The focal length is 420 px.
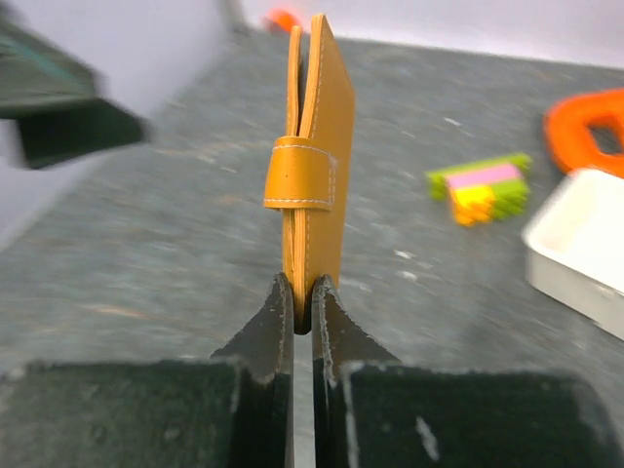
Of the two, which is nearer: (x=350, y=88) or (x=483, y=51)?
(x=350, y=88)

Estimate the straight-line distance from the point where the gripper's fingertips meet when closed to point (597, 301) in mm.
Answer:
265

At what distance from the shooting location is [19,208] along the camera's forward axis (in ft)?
2.14

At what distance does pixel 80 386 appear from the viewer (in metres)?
0.03

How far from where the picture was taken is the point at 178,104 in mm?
691

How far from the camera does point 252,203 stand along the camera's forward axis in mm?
504

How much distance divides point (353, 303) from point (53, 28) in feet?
1.95

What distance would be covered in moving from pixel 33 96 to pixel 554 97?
20.90 inches

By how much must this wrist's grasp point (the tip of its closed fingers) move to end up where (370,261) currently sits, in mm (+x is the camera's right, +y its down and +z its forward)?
(60, 10, 265)

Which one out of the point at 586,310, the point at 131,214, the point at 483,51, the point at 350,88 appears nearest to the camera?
the point at 350,88

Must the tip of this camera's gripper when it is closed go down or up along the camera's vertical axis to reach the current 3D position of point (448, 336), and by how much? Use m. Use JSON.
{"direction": "down", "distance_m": 0.068}

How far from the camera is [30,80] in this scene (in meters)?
0.16

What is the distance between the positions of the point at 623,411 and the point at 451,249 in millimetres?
176

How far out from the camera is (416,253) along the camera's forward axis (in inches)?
16.07

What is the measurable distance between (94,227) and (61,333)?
0.15m

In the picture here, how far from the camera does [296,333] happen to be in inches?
3.66

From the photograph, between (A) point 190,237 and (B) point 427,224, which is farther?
(A) point 190,237

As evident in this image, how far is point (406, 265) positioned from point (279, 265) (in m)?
0.13

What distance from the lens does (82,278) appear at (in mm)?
493

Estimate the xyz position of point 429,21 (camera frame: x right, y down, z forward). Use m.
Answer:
(0.174, -0.314, 0.623)

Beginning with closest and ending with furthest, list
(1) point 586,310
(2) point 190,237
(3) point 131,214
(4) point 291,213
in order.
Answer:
(4) point 291,213, (1) point 586,310, (2) point 190,237, (3) point 131,214

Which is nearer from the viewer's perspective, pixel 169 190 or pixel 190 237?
pixel 190 237

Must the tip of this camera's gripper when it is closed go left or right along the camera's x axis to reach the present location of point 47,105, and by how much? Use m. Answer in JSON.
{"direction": "left", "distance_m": 0.101}

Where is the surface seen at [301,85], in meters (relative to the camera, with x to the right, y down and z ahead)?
(-0.003, -0.048, 0.136)

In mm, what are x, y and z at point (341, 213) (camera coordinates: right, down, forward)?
(11, -8, 157)

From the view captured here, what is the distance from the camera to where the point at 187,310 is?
0.43 meters

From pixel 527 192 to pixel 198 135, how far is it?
44.6 cm
